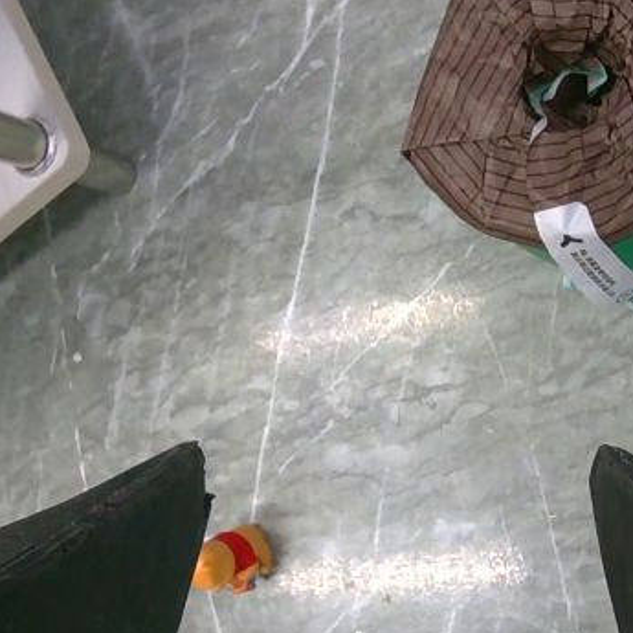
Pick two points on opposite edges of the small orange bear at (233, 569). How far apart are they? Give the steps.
True span ≈ 3.6 cm
Endpoints: (221, 532), (241, 592)
Span in pixels = √((241 − 221)² + (592 − 532)²) = 63 px
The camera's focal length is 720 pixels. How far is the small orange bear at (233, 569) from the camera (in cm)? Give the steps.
Depth = focal length × true span ÷ span in pixels = 720 × 3.6 ÷ 63 = 41.1 cm
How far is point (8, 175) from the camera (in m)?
0.378
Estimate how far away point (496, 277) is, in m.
0.365
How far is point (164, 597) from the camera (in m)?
0.124
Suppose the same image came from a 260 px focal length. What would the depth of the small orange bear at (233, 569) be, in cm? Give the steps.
Depth = focal length × true span ÷ span in pixels = 260 × 3.6 ÷ 63 = 14.9 cm
